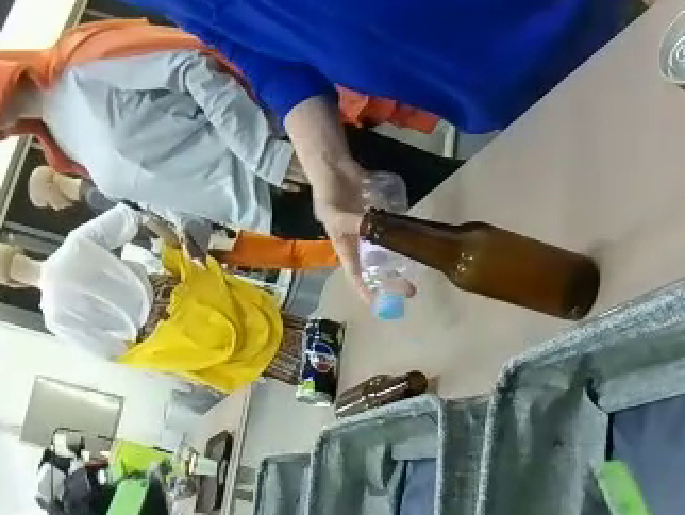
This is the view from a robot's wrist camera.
(1) Find the depth of the point at column 477, row 228.
Solution: 57 centimeters.
(2) For this image, is the camera closer to the point at column 605, row 260 or not, when compared with the point at column 394, row 35?
Solution: Yes.
(3) I'd like the distance from the camera to the point at column 26, row 130.
Solution: 152 centimeters.
(4) Seen from the camera, which is farther off, the point at column 103, row 250 or the point at column 58, row 409?
Solution: The point at column 58, row 409.
(5) Depth estimate for the point at column 30, row 401, please.
Solution: 567 centimeters.
(6) How far is the point at column 605, row 260 located from the point at column 394, row 35?
Solution: 34 centimeters.
